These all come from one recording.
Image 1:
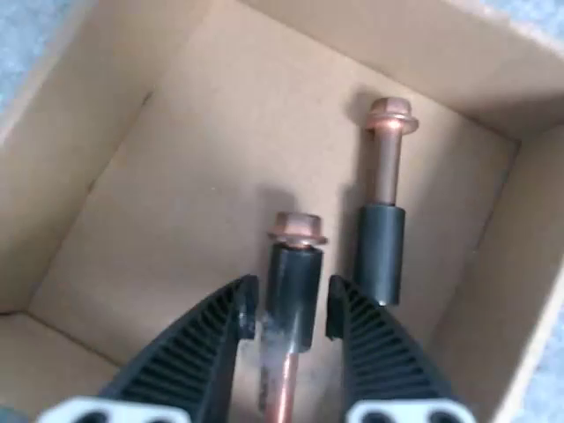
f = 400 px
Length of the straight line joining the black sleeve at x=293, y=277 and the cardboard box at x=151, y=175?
~6.9 cm
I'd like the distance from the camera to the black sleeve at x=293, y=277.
~13.1 cm
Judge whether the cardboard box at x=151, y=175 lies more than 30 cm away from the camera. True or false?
false
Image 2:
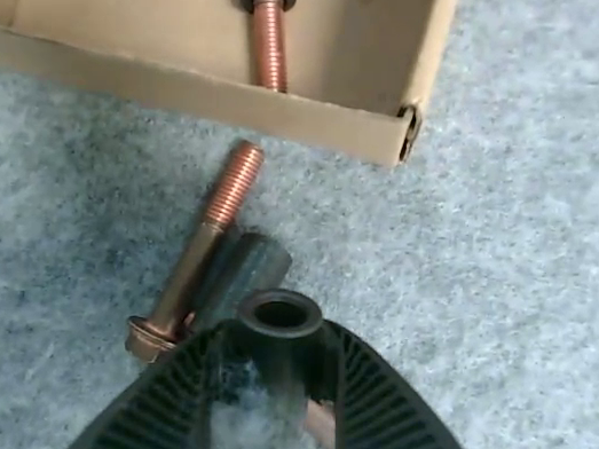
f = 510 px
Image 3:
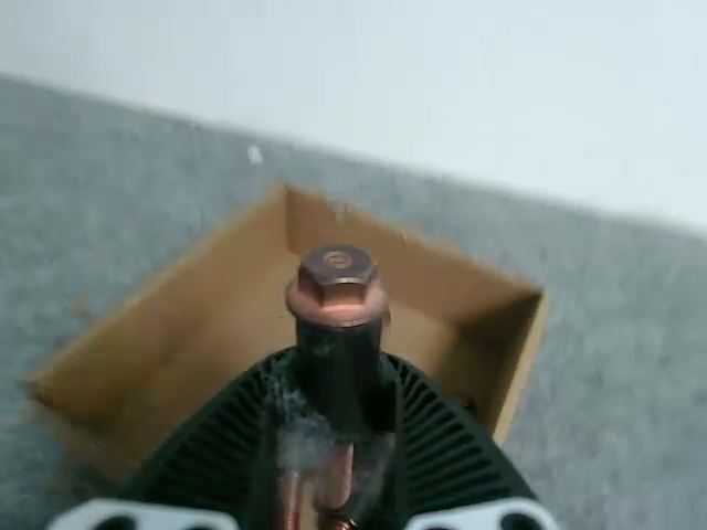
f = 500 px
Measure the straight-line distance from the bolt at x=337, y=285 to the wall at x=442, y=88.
~29.9 cm
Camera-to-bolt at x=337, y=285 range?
~9.2 cm
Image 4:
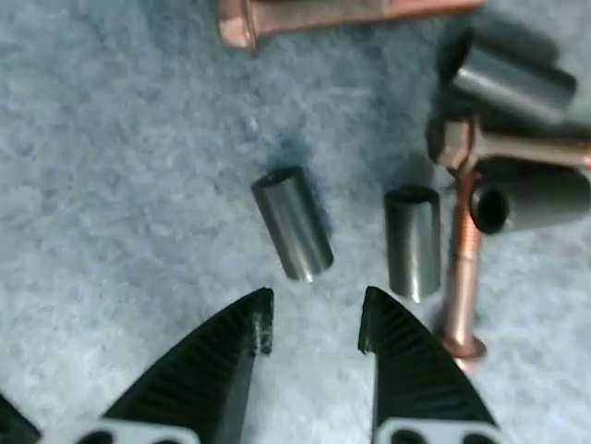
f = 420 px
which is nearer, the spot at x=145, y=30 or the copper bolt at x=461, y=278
the spot at x=145, y=30
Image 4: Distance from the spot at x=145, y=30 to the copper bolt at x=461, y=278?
~12.8 cm
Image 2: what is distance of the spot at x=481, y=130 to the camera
~16.2 cm
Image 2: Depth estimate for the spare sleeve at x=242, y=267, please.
~15.4 cm
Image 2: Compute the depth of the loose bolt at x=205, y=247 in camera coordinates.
~16.2 cm
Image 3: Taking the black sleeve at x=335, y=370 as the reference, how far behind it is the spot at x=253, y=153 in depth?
~29.7 cm
